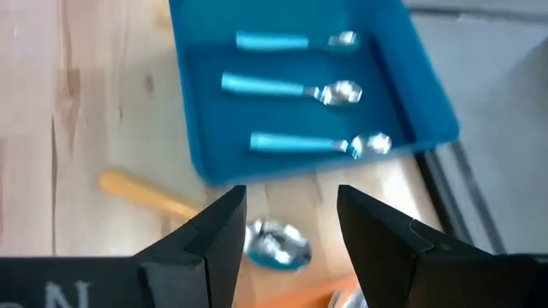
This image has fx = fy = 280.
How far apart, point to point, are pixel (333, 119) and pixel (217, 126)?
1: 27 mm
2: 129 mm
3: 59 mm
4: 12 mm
2
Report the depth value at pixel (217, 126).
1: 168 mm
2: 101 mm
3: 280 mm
3
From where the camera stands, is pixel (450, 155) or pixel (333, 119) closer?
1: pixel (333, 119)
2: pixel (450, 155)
1
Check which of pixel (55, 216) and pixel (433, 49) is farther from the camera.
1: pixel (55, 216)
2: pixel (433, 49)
2
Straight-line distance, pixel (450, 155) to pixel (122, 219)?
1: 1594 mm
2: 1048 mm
1
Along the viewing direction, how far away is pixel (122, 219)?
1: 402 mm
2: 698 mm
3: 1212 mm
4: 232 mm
4
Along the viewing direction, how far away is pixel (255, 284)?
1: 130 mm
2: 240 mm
2
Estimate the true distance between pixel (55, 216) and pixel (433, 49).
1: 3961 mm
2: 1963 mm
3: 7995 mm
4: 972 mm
2
